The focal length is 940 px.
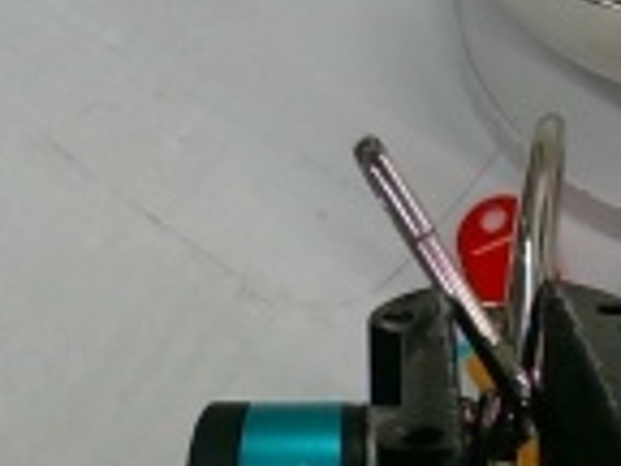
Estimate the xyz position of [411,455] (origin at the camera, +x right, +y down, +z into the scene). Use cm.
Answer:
(0.8, 1.8, 7.6)

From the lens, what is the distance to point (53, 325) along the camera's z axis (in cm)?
26.2

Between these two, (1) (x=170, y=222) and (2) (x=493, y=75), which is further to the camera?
(1) (x=170, y=222)

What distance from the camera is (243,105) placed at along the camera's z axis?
0.275 m

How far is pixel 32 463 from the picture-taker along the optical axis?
24.4 cm

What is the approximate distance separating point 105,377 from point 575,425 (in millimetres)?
178

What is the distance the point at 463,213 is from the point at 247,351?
0.064 meters

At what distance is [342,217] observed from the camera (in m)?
0.247

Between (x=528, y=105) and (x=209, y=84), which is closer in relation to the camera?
(x=528, y=105)

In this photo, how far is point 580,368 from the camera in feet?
0.298

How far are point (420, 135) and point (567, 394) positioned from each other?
15.9 centimetres

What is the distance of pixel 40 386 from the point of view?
0.255 m

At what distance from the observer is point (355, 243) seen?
0.792 feet

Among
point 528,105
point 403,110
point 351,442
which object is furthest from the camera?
point 403,110

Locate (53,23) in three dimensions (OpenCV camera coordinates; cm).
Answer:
(-8.1, -6.6, 31.7)

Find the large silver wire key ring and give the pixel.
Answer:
[532, 235]

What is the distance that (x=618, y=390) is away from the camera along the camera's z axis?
8.2 centimetres

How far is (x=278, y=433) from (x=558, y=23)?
123 mm
